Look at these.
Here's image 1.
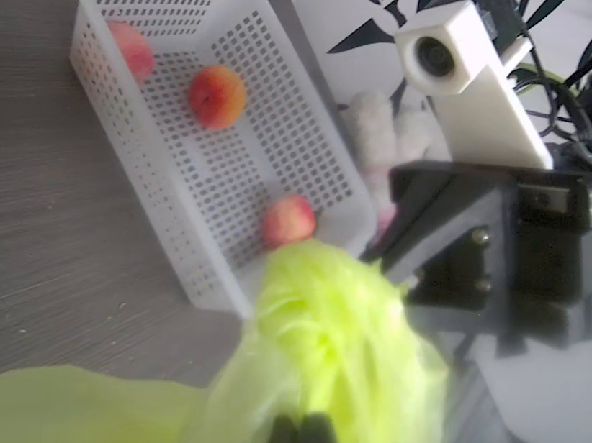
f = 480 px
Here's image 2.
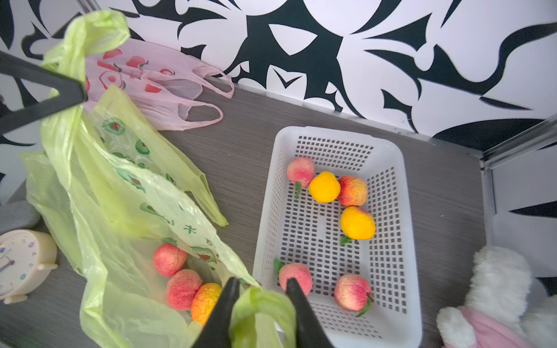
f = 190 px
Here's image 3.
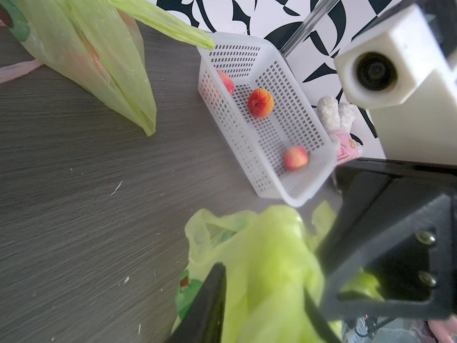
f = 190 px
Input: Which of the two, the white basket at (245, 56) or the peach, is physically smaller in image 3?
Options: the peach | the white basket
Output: the peach
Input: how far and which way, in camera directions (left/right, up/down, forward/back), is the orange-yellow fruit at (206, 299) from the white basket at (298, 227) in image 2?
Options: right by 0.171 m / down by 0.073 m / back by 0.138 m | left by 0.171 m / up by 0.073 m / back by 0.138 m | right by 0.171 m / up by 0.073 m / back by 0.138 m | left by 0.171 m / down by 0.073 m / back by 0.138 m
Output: left by 0.171 m / down by 0.073 m / back by 0.138 m
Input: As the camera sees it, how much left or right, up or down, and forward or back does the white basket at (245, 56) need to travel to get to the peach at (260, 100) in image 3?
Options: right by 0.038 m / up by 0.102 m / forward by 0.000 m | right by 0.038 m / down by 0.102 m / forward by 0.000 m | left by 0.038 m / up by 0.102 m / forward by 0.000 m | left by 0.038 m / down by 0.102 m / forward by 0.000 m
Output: right by 0.038 m / down by 0.102 m / forward by 0.000 m
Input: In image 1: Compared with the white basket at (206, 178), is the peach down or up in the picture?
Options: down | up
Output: up
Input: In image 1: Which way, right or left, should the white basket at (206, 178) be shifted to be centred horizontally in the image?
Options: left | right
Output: right
